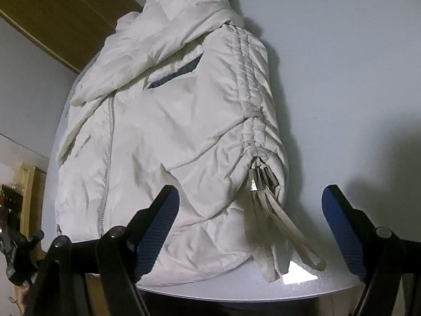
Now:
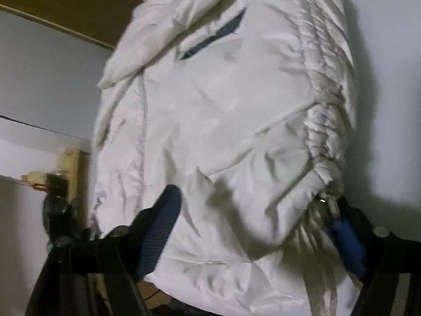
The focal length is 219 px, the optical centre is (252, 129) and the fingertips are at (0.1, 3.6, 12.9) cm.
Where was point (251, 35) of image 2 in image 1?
[204, 76]
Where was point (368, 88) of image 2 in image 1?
[283, 108]
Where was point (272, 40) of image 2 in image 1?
[220, 83]
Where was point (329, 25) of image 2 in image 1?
[256, 71]
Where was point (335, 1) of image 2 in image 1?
[262, 54]
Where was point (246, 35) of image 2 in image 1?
[200, 75]
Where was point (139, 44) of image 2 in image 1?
[115, 71]
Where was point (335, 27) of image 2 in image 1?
[260, 72]
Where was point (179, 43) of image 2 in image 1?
[148, 75]
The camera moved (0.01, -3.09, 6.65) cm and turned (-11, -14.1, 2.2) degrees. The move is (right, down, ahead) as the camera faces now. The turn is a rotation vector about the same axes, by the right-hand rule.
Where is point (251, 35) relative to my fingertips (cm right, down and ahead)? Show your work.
Same point in image 1: (204, 76)
Lens distortion: small
Without the rotation = (204, 76) rotated by (11, 14.1, -2.2) degrees = (255, 32)
Shift in x = 255 - 251 = 4 px, too small to triangulate
Depth ≈ 12.6 cm
Right of the camera ≈ 0.0 cm
Down from the camera ≈ -5.8 cm
From the fingertips = (right, down, depth) - fingertips = (0.0, -5.8, 12.6) - (0.1, 3.6, 12.9) = (-0.1, -9.4, -0.3) cm
Between the fingers? no
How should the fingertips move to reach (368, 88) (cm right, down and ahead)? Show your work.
Same point in image 1: (283, 108)
Lens distortion: too large to triangulate
Depth ≈ 11.9 cm
Right of the camera ≈ 7.1 cm
Down from the camera ≈ -2.6 cm
From the fingertips = (right, down, depth) - fingertips = (7.1, -2.6, 11.9) - (0.1, 3.6, 12.9) = (7.0, -6.2, -1.0) cm
Between the fingers? no
